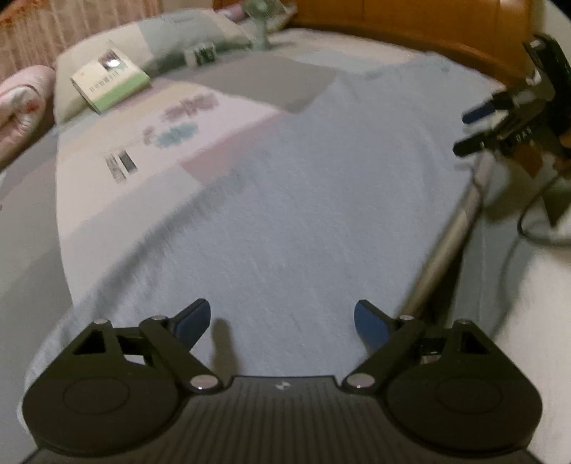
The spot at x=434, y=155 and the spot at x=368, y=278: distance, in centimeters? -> 19.4 centimeters
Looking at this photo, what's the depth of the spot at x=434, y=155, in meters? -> 0.268 meters
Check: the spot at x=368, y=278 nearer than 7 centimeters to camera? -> no
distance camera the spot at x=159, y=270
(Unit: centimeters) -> 19.5 centimeters
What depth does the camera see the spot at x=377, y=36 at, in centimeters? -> 74.4 centimeters
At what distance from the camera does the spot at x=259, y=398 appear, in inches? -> 2.2 inches
